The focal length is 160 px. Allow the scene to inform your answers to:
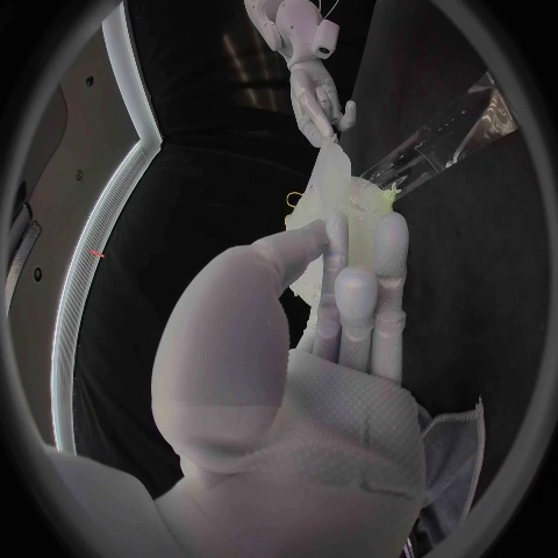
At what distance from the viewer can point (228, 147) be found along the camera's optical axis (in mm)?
1081

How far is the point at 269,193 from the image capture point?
0.996 meters

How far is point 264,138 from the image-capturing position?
108.5 centimetres

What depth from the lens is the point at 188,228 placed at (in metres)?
0.917

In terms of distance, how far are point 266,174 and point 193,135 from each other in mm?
865

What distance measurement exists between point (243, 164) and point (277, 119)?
0.397 meters

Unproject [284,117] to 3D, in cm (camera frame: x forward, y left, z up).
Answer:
(96.3, -3.4, 99.5)

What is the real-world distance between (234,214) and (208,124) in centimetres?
82.4

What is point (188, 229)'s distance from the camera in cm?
91.4

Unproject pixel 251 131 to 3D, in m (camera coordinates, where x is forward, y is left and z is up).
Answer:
(1.063, 0.230, 0.973)

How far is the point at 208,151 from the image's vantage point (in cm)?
110.4

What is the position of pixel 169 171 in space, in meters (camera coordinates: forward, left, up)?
(1.061, 0.972, 0.769)

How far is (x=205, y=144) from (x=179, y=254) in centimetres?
84.7

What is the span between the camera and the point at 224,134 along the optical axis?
110.1 cm

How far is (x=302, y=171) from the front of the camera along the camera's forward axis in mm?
1046

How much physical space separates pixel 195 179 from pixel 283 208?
71.8cm

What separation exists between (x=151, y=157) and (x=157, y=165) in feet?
0.570

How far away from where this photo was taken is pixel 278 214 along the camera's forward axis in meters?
0.954
